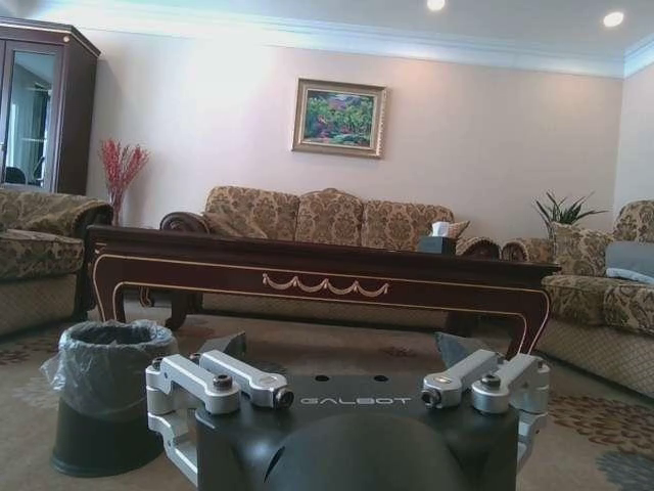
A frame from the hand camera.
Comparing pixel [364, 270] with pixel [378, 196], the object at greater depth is pixel [378, 196].
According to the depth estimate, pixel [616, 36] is 336 centimetres from the camera.
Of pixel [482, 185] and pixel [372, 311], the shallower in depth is pixel [372, 311].
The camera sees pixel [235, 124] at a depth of 353 centimetres.
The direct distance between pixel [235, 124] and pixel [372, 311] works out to 209 centimetres.
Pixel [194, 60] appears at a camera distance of 352 centimetres.
